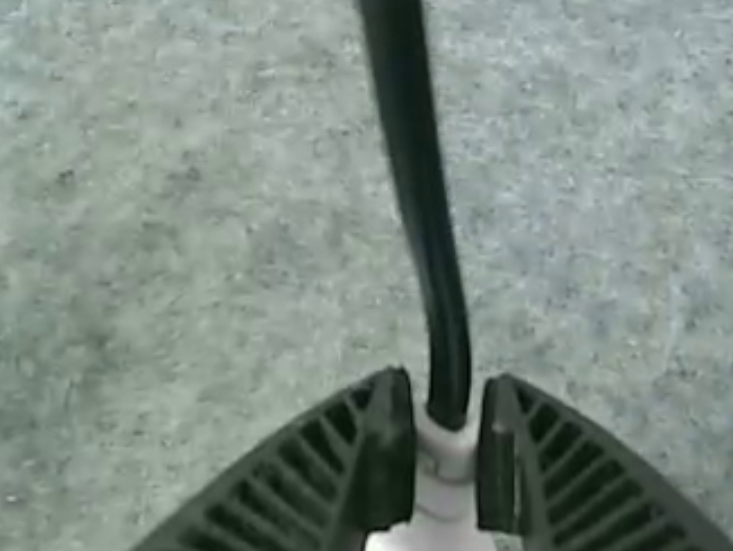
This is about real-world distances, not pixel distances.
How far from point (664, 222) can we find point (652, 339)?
2.9 centimetres

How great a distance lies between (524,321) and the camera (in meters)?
0.211

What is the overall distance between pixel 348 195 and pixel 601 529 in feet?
0.491

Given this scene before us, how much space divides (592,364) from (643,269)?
0.025 m

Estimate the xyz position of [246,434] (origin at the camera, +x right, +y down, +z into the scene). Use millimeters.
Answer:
(-23, 32, 211)

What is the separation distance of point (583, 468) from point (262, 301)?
0.127m

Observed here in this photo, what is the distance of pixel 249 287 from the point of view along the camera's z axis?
23.0cm

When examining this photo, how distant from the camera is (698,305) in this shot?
0.670ft

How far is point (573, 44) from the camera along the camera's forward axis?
249 mm

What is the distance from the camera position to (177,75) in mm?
269

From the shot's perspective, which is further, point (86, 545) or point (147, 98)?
point (147, 98)

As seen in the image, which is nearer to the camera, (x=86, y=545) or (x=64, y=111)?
(x=86, y=545)

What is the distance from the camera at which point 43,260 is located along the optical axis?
9.65 inches

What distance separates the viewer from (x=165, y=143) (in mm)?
258

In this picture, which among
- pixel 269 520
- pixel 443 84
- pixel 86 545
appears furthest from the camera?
pixel 443 84

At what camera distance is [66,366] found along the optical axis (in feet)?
0.749

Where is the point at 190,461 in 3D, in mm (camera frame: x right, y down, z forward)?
(-34, 37, 210)

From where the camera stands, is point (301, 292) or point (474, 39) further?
point (474, 39)

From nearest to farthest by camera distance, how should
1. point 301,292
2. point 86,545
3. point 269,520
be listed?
point 269,520
point 86,545
point 301,292

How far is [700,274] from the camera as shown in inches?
8.19

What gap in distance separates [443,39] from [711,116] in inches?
2.84

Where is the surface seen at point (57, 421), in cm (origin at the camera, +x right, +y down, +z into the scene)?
(-6.2, 2.9, 22.1)

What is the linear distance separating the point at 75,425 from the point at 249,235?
0.054 m
